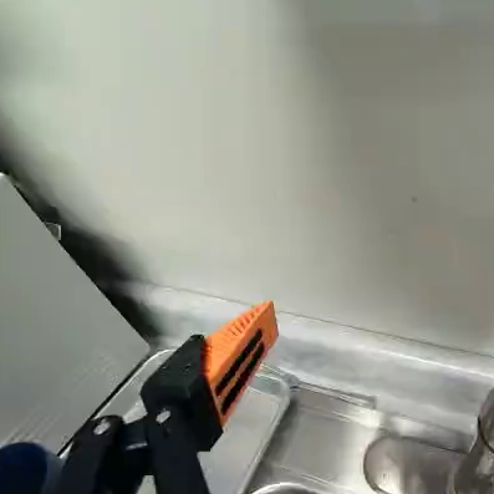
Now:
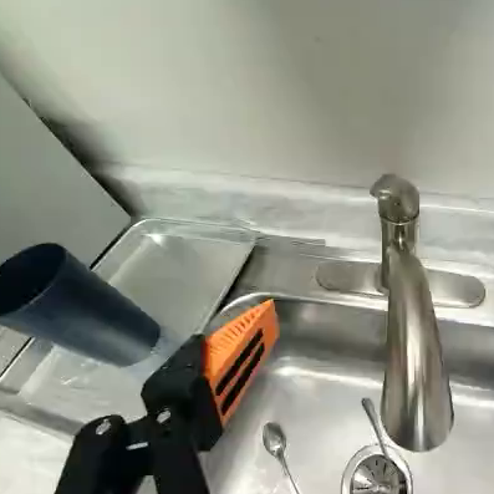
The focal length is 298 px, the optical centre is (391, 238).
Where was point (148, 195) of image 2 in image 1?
[176, 320]
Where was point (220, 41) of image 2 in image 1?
[292, 190]
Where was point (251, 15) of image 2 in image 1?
[336, 170]
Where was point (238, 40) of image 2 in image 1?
[313, 191]
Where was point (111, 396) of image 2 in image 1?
out of view
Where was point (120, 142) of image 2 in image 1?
[157, 264]
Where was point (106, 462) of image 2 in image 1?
on the gripper
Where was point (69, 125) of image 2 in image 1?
[106, 241]
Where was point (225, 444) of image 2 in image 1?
out of view
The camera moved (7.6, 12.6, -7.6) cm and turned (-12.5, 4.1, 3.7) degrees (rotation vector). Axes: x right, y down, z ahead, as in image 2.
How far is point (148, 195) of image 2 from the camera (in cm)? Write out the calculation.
Same point in image 1: (176, 320)
Lens distortion: small
Corrected for the turn = (176, 320) rotated by (12.5, -4.1, -3.7) degrees = (156, 270)
Parallax in y = 270 - 195 = 75 px
Pixels from centre = 270 - 238 = 32 px
Depth = (focal length * move down - pixels from centre * move ahead) / parallax = (298 * 12.6 - 32 * (-7.6)) / 75 = (3754.8 - (-243.2)) / 75 = 3998 / 75 = 53.3 cm
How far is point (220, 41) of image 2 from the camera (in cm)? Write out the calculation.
Same point in image 1: (292, 190)
Lens distortion: small
Corrected for the turn = (292, 190) rotated by (12.5, -4.1, -3.7) degrees = (255, 125)
Parallax in y = 125 - 41 = 84 px
Pixels from centre = 125 - 238 = -113 px
Depth = (focal length * move down - pixels from centre * move ahead) / parallax = (298 * 12.6 - (-113) * (-7.6)) / 84 = (3754.8 - 858.8) / 84 = 2896 / 84 = 34.5 cm
